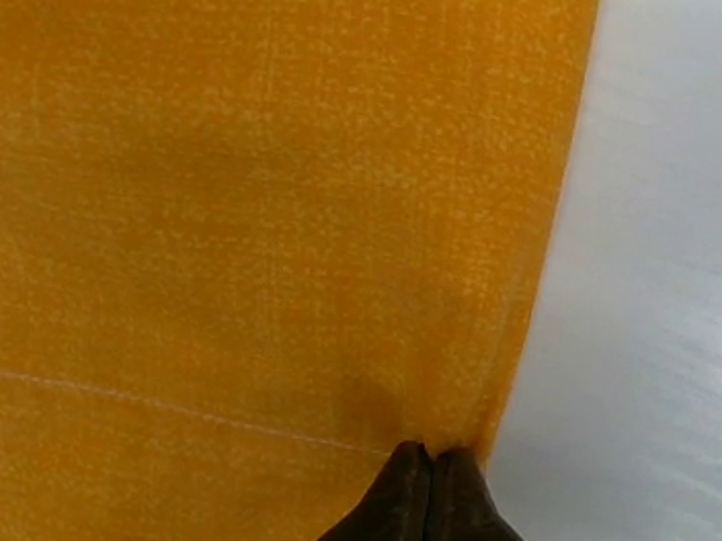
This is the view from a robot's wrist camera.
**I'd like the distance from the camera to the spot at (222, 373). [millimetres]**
Around 147 mm.

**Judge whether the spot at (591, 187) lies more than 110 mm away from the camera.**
Yes.

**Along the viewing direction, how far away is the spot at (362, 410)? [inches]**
5.5 in or so.

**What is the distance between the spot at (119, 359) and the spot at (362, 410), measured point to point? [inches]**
Estimated: 1.8 in.

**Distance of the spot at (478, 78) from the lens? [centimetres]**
13.3 cm or so.

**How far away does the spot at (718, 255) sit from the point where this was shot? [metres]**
About 0.132 m from the camera.

